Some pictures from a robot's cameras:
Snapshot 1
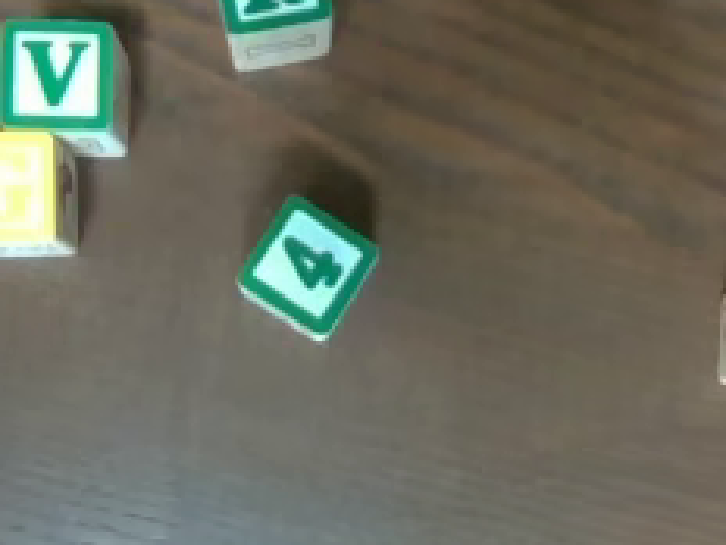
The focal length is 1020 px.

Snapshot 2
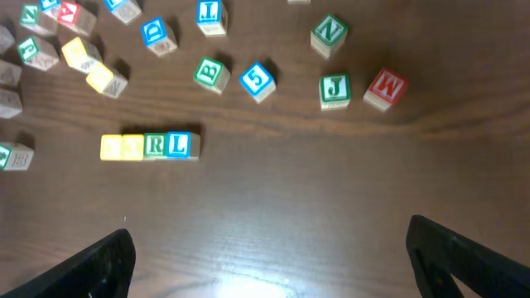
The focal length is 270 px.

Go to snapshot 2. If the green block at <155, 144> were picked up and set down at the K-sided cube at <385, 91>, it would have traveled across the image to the right.
